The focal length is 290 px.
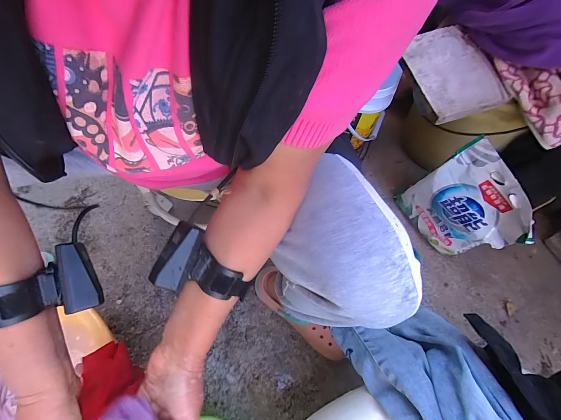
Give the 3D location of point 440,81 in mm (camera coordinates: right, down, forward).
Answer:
(305, -244, 557)

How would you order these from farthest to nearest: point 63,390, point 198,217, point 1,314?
point 198,217 > point 63,390 > point 1,314

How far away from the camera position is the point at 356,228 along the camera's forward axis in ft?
0.899

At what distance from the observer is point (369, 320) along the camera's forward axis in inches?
10.71

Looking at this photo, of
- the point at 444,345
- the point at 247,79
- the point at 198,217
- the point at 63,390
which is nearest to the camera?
the point at 247,79

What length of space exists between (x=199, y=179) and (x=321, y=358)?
1.648 ft

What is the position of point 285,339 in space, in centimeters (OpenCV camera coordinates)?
(1.2, 29.2, 65.8)

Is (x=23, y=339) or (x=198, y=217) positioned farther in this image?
(x=198, y=217)

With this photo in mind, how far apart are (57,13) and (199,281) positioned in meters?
0.244

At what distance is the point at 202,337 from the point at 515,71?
0.686 meters

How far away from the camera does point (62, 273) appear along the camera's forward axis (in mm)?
288

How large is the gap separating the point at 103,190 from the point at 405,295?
805 millimetres

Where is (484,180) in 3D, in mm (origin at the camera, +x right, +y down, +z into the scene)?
(419, -61, 602)

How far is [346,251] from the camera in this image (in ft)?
0.884

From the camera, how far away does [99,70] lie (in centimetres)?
20.3

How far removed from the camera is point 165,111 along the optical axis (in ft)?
0.698

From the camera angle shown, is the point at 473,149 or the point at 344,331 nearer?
the point at 344,331

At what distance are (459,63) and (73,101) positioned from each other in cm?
66.1

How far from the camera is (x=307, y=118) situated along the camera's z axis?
21.7 centimetres

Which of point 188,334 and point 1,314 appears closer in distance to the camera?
point 1,314

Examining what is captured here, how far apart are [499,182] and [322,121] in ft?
1.781

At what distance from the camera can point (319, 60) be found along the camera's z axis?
16.2cm

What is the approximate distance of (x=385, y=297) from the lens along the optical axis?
0.845ft
